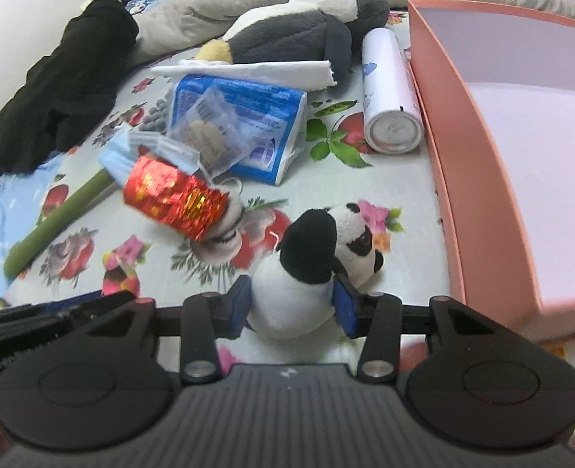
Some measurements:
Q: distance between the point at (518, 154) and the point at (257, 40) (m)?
approx. 0.304 meters
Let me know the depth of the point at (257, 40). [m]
approx. 0.269 meters
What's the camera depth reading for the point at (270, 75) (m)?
approx. 0.257 meters
